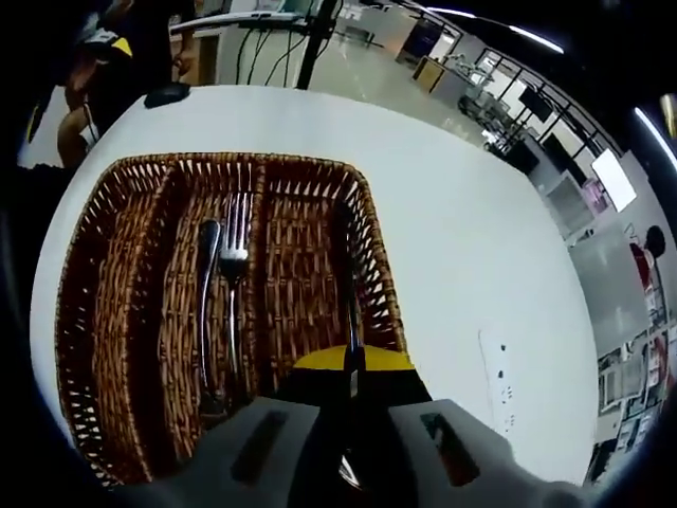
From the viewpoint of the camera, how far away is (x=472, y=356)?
182mm

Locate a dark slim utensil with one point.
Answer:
[350,306]

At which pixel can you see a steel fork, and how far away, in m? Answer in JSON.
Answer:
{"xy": [233, 286], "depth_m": 0.144}

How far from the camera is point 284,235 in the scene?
7.13 inches

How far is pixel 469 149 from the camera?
0.467 m

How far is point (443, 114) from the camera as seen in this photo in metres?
3.214

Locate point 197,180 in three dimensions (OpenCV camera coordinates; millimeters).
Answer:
(-136, -58, 157)

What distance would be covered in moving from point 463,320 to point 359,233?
0.468 ft

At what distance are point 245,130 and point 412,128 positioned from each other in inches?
12.46

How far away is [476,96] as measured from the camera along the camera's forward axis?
3.613 m

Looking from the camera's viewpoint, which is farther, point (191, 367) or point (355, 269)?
point (355, 269)

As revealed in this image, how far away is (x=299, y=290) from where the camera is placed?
0.163m

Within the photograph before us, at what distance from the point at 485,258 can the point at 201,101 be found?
0.515m

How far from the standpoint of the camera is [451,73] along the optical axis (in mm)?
3079

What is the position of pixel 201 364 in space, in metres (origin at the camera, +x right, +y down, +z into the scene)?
(-0.100, 0.079, 0.108)

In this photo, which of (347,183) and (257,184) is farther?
(347,183)

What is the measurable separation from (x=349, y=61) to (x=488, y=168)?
4.634 m

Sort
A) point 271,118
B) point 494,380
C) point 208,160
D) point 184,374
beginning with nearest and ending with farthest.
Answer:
1. point 184,374
2. point 208,160
3. point 494,380
4. point 271,118

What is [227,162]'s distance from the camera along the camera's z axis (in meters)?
0.149
